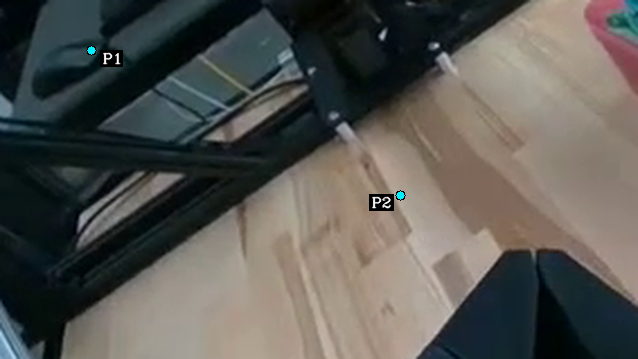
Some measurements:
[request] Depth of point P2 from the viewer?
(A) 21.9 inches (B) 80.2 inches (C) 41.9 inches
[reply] (A) 21.9 inches
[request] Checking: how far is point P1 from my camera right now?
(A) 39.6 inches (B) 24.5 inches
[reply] (A) 39.6 inches
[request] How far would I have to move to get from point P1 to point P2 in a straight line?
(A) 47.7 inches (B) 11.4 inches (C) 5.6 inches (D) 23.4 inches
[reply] (D) 23.4 inches
